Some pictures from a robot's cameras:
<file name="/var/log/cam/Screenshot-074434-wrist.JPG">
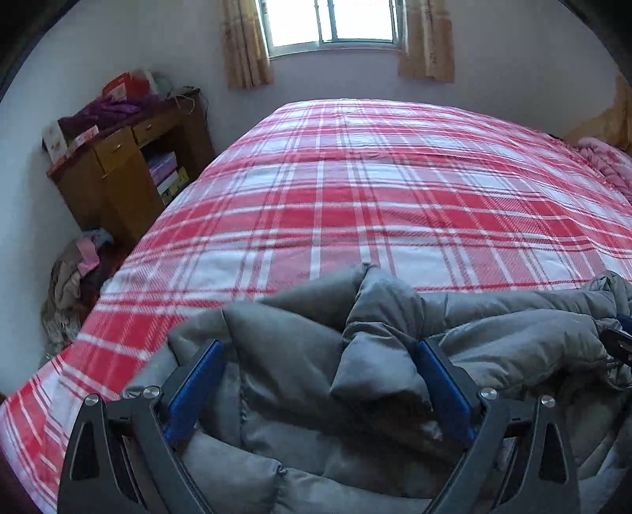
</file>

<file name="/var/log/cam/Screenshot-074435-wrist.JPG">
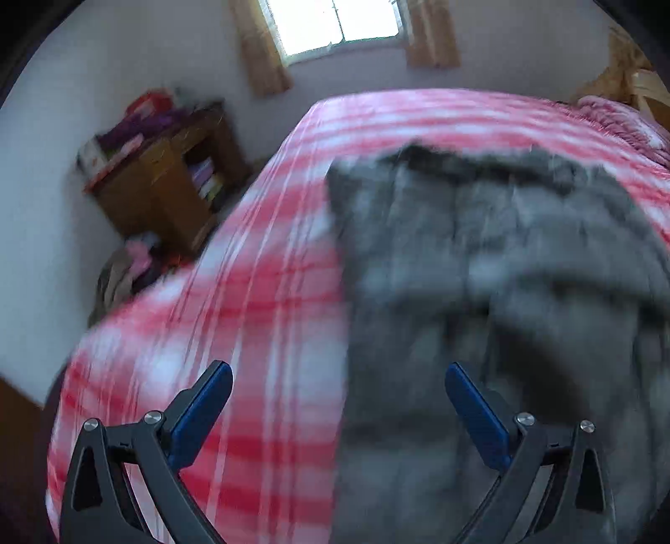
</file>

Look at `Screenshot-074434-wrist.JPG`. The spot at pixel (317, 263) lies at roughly 7.4 inches from the camera.
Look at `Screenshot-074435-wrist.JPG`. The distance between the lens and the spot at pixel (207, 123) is 56.4 inches.
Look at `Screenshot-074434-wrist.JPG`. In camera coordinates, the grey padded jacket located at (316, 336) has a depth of 4.5 inches.
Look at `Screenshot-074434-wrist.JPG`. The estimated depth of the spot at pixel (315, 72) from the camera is 51.5 inches.
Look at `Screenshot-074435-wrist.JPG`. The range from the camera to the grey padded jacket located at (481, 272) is 6.6 inches.
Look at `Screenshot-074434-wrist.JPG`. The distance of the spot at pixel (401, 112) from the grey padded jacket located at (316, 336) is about 30.3 inches.
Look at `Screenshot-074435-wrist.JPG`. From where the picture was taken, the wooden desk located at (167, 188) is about 44.5 inches away.
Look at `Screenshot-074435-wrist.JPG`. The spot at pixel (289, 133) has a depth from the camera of 73.7 inches.
